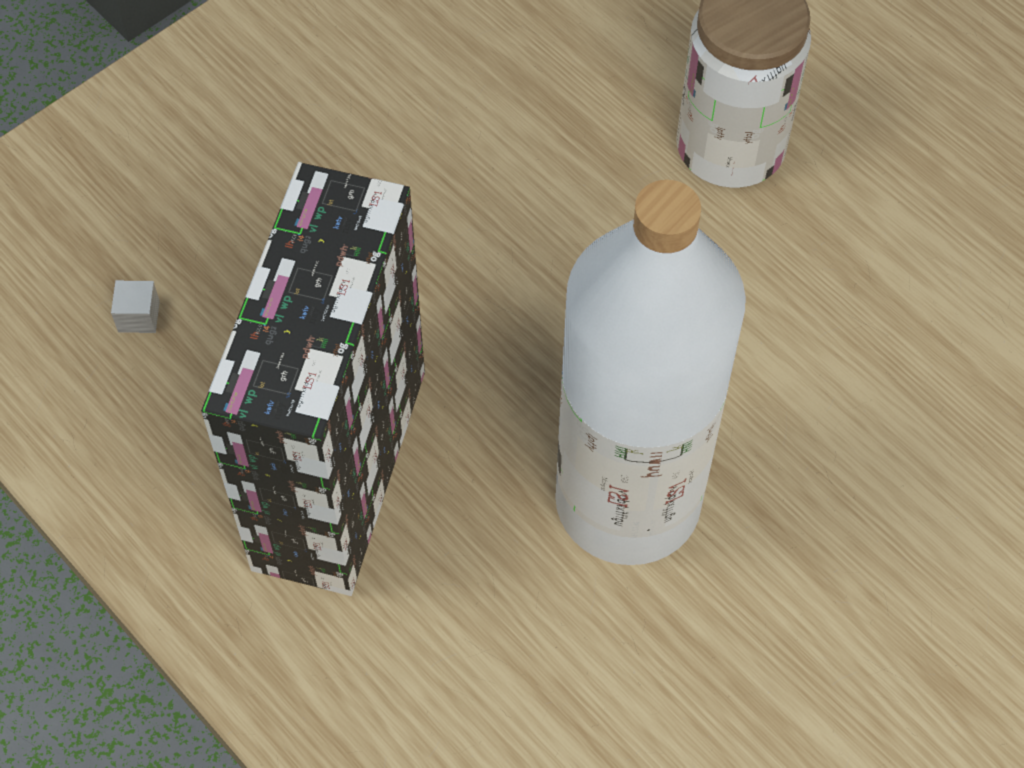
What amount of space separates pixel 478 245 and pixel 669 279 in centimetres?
35.6

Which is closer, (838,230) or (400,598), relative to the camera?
(400,598)

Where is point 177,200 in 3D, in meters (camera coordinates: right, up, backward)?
(-0.220, 0.121, -1.214)

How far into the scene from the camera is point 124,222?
1205mm

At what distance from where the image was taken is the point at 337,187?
0.97m

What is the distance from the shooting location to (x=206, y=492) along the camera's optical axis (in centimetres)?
111.3

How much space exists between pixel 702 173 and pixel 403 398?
10.42 inches

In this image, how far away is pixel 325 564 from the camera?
1046 millimetres

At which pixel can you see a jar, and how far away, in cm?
[742, 88], 112.1 cm

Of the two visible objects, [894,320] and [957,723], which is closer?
[957,723]

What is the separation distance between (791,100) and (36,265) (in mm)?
493

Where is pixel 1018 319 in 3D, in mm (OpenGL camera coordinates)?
(322, 41, -1172)

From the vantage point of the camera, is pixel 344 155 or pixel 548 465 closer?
pixel 548 465

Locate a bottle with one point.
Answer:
[645,378]

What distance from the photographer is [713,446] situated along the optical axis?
1.01 meters

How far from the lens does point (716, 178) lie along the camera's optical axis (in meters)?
1.21

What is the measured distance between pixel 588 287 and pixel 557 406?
10.22 inches

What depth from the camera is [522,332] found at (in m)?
1.17

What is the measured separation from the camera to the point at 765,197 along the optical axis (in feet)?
3.99
